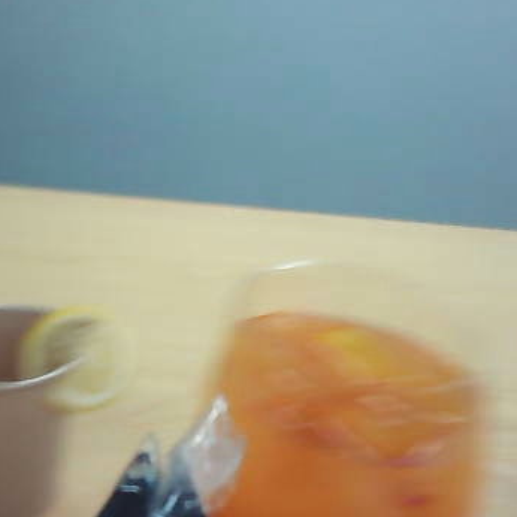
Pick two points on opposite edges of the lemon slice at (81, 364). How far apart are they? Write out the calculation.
Actual size ≈ 5.3 cm
Opposite edges: (37, 320), (113, 396)
Size in the image = √((113 - 37)² + (396 - 320)²) = 107 px
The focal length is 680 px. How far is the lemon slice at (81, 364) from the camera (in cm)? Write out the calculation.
Depth = focal length · actual size / size in the image = 680 · 5.3 / 107 = 33.7 cm
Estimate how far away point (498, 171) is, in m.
2.018
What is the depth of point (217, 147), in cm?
188.7
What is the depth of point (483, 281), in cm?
70.0
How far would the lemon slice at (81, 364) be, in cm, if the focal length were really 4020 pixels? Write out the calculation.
Depth = focal length · actual size / size in the image = 4020 · 5.3 / 107 = 199.1 cm
